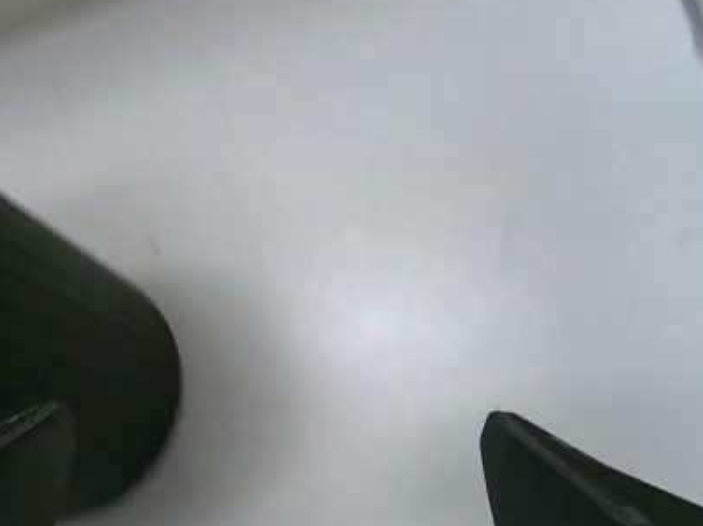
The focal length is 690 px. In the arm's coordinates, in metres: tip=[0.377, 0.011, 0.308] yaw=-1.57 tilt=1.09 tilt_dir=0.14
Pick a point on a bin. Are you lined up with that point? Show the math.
Bin: pixel (7, 320)
Going straight down, the gripper lands at: (421, 459)
Offset right in the picture ≈ -0.145 m
Offset up in the picture ≈ 0.051 m
Picture right, in the arm's axes = (cos(yaw), sin(yaw)) = (cos(-1.57), sin(-1.57)) = (0.001, -1.000)
Picture up, in the arm's axes = (-sin(yaw), cos(yaw)) = (1.000, 0.001)
Move = offset right * picture right + offset up * picture up = -0.145 * (0.001, -1.000) + 0.051 * (1.000, 0.001) = (0.051, 0.145) m
New position = tip + move = (0.377, 0.011) + (0.051, 0.145) = (0.428, 0.156) m
Length of the move = sqrt(0.051^2 + 0.145^2) = 0.154 m
Lined up (within 0.02 m)? 0.154 >= 0.02, so no
